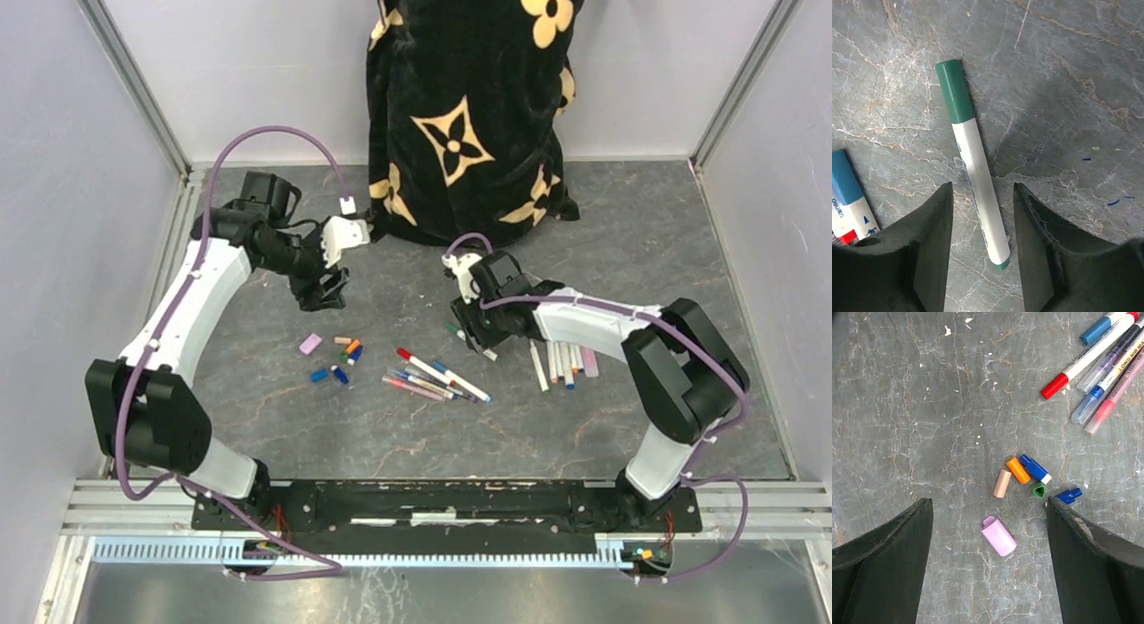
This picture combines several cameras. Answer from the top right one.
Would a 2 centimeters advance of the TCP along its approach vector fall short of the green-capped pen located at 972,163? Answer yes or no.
no
